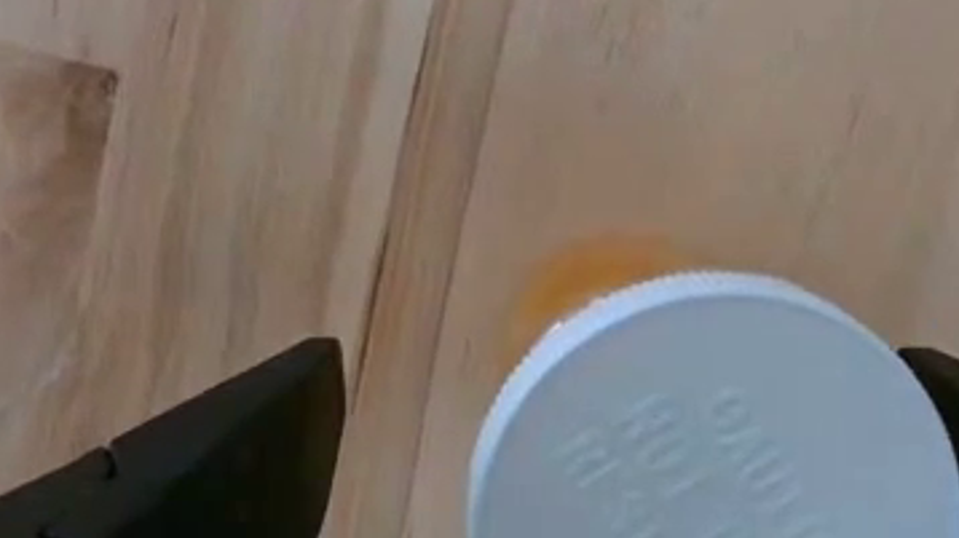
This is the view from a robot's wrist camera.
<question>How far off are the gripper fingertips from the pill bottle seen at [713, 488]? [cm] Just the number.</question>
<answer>3.3</answer>
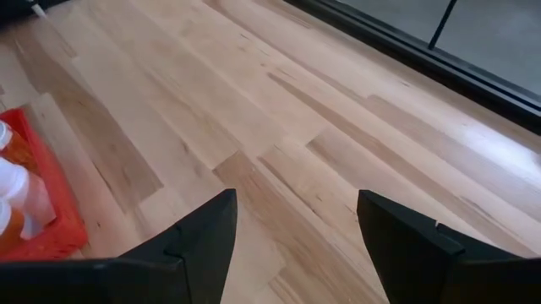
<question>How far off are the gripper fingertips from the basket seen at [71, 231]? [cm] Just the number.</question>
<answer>20.9</answer>
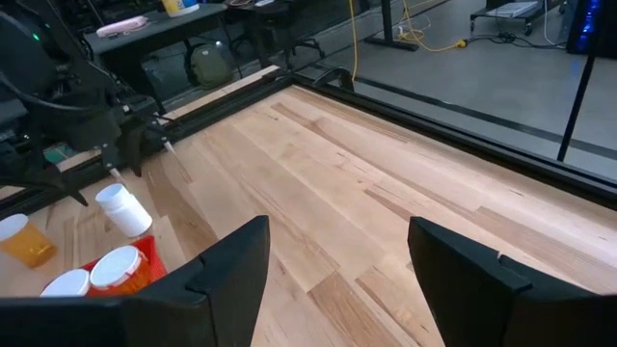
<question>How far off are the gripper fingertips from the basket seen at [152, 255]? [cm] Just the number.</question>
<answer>28.4</answer>
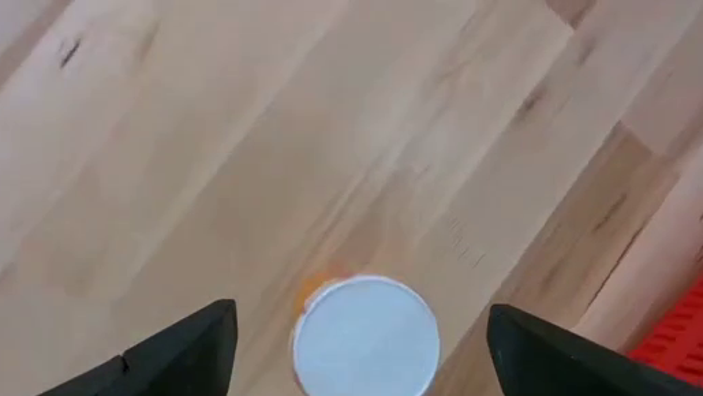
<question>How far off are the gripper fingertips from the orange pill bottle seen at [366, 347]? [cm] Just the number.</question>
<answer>2.6</answer>
